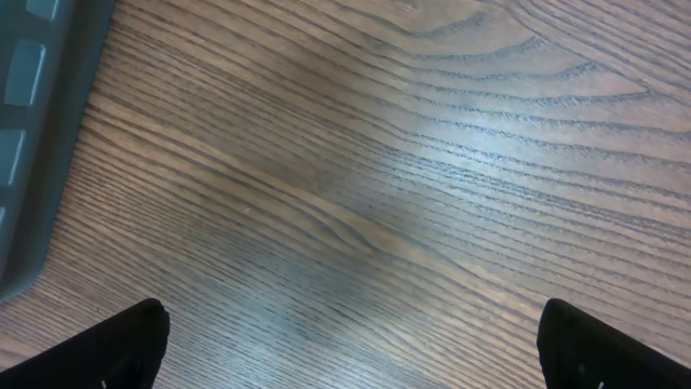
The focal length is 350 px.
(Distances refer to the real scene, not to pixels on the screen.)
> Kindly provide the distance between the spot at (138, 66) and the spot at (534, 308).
about 25.7cm
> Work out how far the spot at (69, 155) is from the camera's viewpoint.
about 19.1cm
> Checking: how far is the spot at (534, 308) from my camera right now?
about 19.6cm
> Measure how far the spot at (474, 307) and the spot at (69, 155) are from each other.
about 24.1cm
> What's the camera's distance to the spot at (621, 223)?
about 18.7cm
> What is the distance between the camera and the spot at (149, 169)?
about 19.7cm
